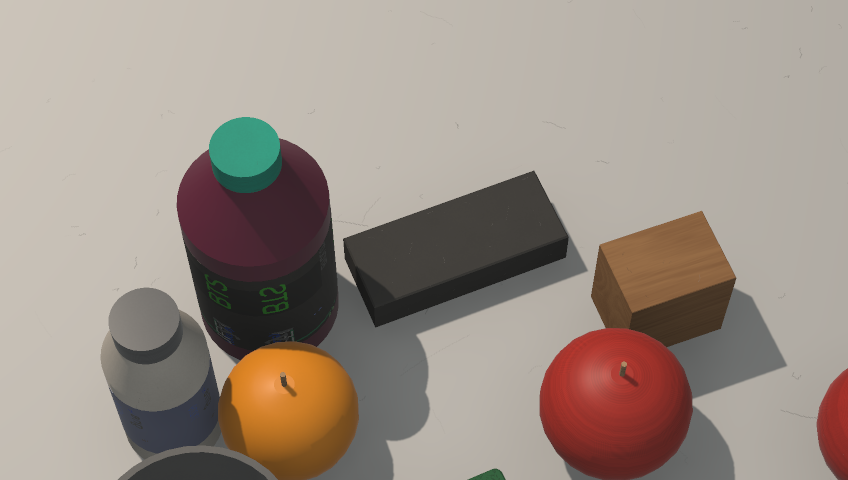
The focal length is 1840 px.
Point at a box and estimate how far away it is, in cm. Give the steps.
Pixel: (455, 248)
Edges: (356, 284), (555, 211)
Size in pixels = √((555 - 356)² + (284 - 211)²) = 212 px
Real size ≈ 10.4 cm
Depth = focal length · real size / size in pixels = 1840 · 10.4 / 212 = 90.3 cm
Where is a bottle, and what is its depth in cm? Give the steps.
Pixel: (259, 239)
Edges: (185, 248), (331, 222)
Size in pixels = √((331 - 185)² + (248 - 222)²) = 148 px
Real size ≈ 6.5 cm
Depth = focal length · real size / size in pixels = 1840 · 6.5 / 148 = 80.8 cm
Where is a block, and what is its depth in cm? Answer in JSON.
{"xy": [664, 281], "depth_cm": 84.5}
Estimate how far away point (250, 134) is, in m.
0.778
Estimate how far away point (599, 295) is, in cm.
88.4
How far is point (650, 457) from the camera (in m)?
0.814
